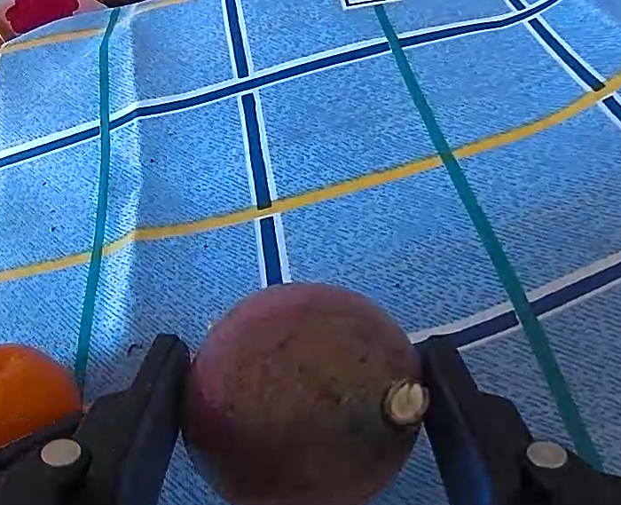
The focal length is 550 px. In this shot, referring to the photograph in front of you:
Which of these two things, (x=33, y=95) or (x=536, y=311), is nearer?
(x=536, y=311)

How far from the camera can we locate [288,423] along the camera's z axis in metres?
0.092

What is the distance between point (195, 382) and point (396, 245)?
0.367 ft

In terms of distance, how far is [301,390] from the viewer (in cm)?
9.3

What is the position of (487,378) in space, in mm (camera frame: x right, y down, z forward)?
(53, 38, 155)

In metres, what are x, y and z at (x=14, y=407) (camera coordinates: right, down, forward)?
(-0.084, 0.046, 0.136)

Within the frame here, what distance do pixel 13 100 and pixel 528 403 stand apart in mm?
294

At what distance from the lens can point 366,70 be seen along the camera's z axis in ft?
0.826

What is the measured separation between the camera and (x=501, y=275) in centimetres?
17.6

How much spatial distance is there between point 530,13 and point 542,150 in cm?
10.1

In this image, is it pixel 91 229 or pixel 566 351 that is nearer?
pixel 566 351

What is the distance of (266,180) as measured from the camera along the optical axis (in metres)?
0.229

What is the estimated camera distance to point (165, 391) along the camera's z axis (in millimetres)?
98

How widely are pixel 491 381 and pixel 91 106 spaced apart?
234mm

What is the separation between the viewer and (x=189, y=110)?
0.849 feet

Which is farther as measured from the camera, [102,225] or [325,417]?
[102,225]

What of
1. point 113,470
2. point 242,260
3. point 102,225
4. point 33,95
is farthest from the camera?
point 33,95

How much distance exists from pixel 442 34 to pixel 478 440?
227 millimetres

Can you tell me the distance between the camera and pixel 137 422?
8.6cm

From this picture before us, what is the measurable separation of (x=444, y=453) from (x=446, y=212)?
12.1cm

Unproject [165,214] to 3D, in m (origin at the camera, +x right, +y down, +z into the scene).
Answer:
(-0.062, -0.016, 0.227)

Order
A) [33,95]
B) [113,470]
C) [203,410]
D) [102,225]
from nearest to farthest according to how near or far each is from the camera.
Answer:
1. [113,470]
2. [203,410]
3. [102,225]
4. [33,95]

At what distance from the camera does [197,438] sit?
9.9 centimetres
